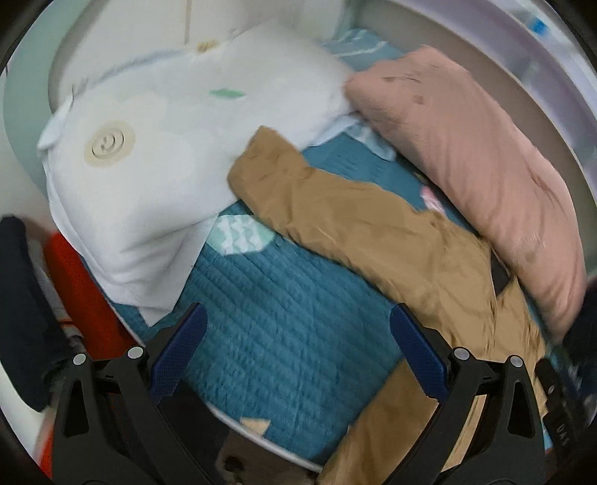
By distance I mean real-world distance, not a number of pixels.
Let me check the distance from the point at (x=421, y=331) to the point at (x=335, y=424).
202 millimetres

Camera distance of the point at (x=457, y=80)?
337 millimetres

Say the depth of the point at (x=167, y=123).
217 millimetres

